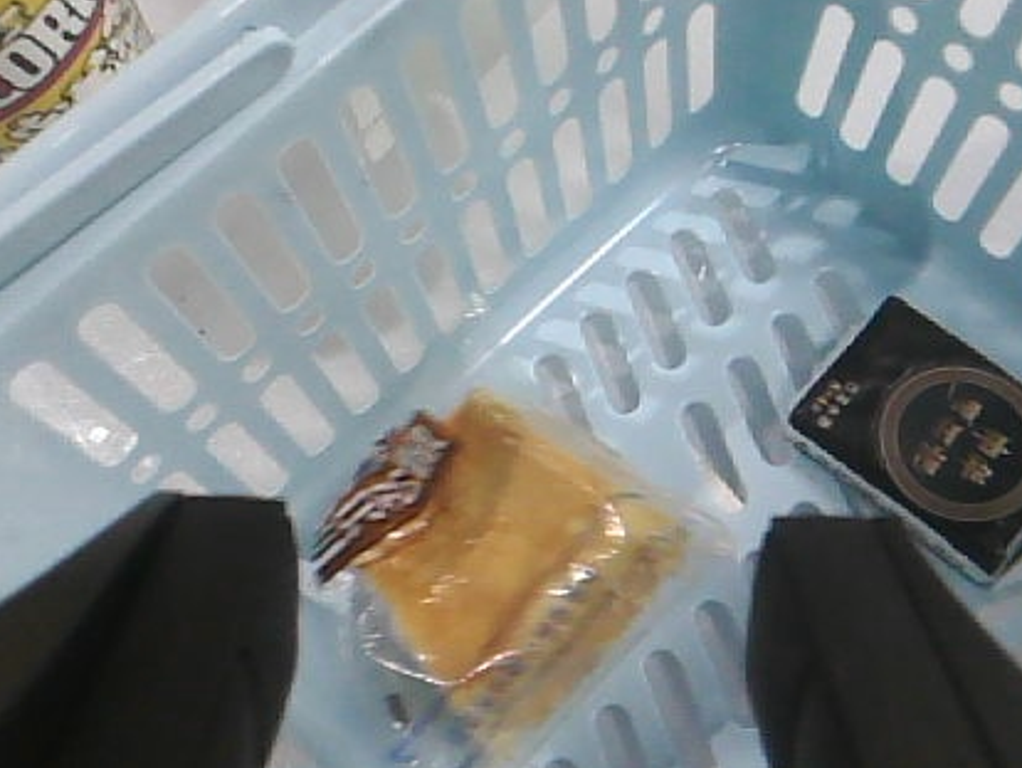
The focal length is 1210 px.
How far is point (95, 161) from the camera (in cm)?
24.2
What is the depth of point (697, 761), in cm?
35.4
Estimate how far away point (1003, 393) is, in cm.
36.3
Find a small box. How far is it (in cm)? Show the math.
Position in the image: (968, 453)
Edges: (889, 504), (994, 364)
Size in pixels = √((994 − 889)² + (504 − 364)²) = 175 px
Real size ≈ 5.4 cm
Depth = focal length × real size / size in pixels = 1210 × 5.4 / 175 = 37.3 cm
